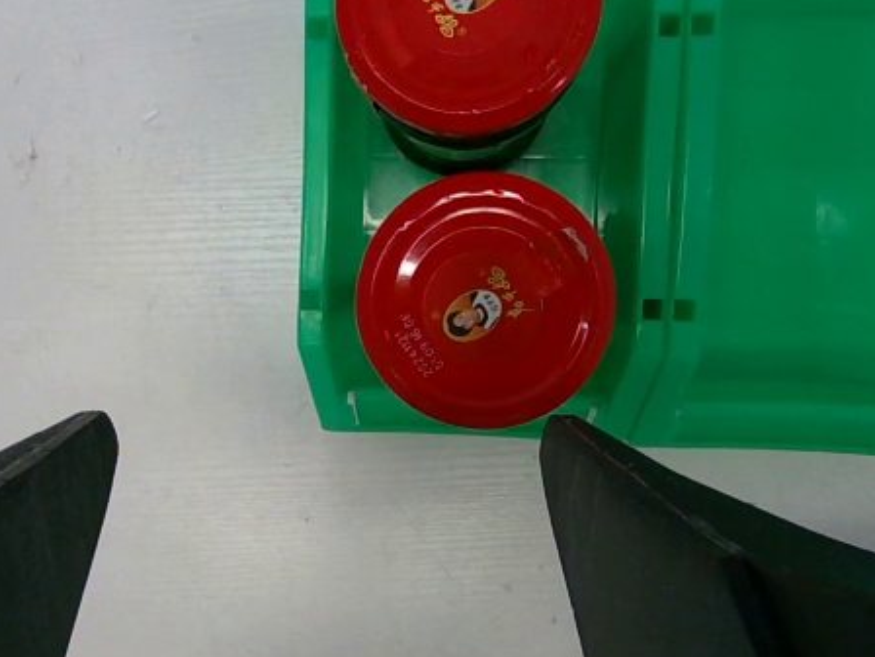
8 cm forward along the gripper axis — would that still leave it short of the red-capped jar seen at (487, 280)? nope
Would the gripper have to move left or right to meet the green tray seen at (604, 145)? right
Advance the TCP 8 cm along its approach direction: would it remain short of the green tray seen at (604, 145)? yep
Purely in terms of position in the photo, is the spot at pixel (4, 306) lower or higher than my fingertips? higher
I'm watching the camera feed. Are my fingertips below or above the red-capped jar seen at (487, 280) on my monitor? below
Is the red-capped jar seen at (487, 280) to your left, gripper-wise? nope
